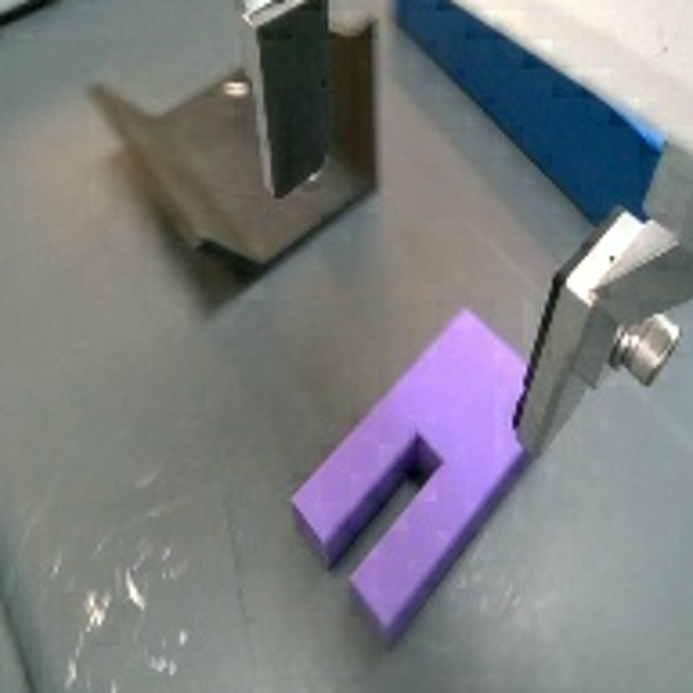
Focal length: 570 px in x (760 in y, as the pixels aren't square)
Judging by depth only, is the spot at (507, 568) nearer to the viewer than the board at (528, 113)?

yes

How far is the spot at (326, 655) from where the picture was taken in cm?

It's 20.3 cm away.

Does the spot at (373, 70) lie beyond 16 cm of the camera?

yes

